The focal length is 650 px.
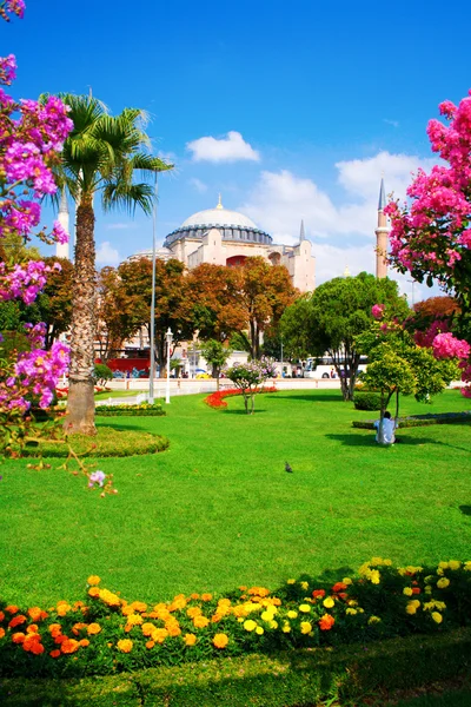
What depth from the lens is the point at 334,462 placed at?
11812 mm

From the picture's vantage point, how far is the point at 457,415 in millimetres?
20469

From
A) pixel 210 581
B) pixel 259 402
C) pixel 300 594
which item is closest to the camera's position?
pixel 300 594

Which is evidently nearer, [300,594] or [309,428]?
[300,594]

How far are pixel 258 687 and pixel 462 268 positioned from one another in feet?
8.36

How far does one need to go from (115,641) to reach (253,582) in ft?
6.10

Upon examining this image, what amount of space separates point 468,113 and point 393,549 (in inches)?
177

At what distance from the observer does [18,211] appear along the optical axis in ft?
8.41

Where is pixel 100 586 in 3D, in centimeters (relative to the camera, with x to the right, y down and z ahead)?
(-110, 190, 533)

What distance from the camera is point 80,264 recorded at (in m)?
13.2

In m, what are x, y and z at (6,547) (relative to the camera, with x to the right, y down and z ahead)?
(-2.26, 1.91, 6.41)

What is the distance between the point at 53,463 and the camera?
10898 mm

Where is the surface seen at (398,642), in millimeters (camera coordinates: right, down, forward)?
(1001, 1775, 4000)

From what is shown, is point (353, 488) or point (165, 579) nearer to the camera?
point (165, 579)

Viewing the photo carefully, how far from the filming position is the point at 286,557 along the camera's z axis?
6207mm

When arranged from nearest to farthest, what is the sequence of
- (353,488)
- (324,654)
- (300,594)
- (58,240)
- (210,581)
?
(58,240) < (324,654) < (300,594) < (210,581) < (353,488)

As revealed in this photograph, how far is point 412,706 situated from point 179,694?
128 centimetres

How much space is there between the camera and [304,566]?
5.97 meters

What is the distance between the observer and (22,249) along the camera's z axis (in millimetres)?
2846

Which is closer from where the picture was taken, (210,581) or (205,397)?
(210,581)

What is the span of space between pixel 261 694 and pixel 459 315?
2439mm

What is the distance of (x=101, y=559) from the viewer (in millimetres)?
6094

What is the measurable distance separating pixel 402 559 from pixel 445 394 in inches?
1161
